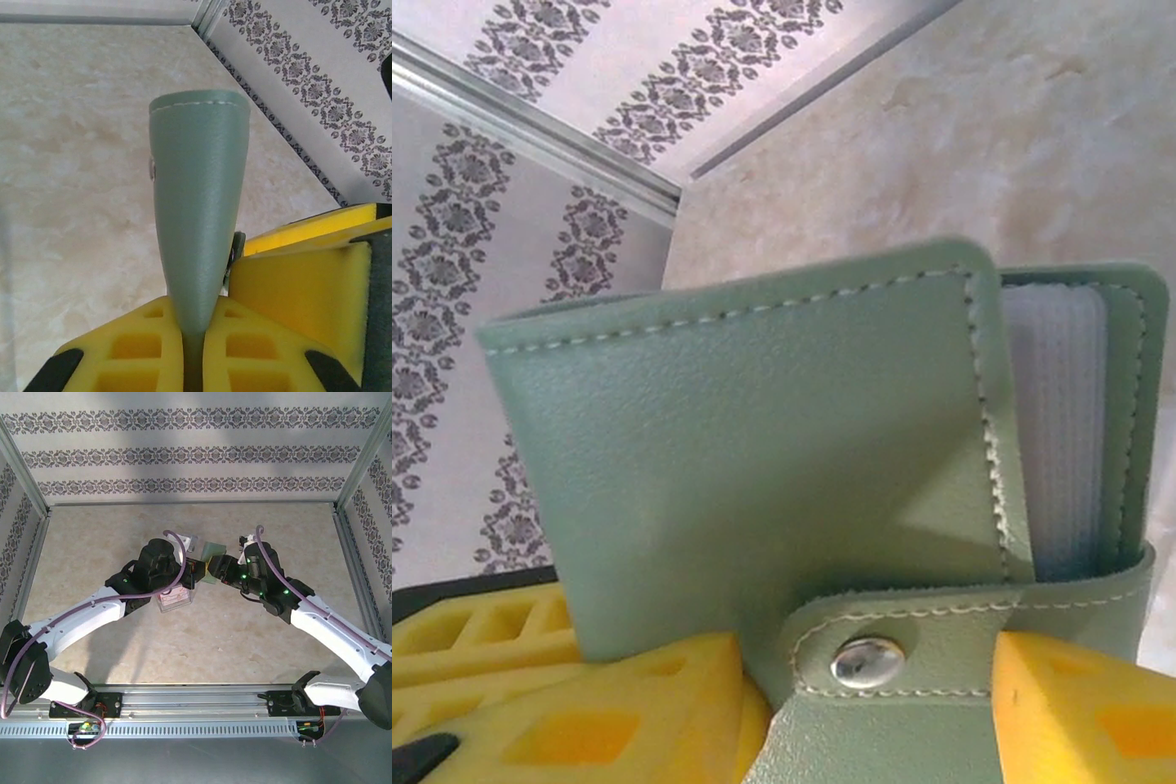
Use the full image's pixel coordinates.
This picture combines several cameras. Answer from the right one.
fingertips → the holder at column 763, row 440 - 38 mm.
